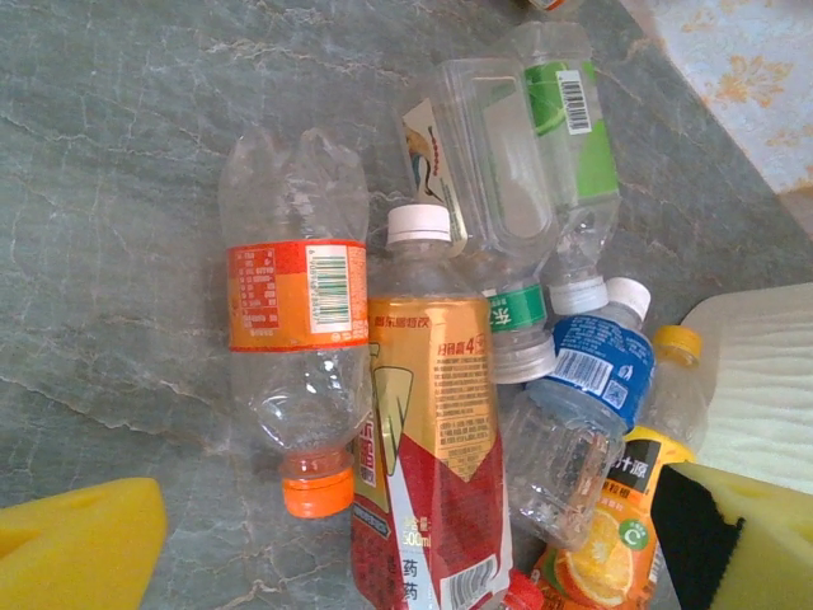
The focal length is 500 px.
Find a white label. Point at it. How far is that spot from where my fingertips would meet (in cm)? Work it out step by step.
Where the fingertips would meet: pixel (406, 491), depth: about 9.4 cm
White label: pixel (574, 102), depth: about 26.6 cm
Forward = object depth - fingertip depth = 26.6 - 9.4 = 17.2 cm
Right of the fingertips: about 9.2 cm
Down from the fingertips: about -14.4 cm
Distance = sqrt(forward^2 + right^2 + down^2) = sqrt(17.2^2 + 9.2^2 + (-14.4)^2) = 24.2 cm
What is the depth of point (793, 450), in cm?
28.1
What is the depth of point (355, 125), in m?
0.265
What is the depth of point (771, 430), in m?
0.294
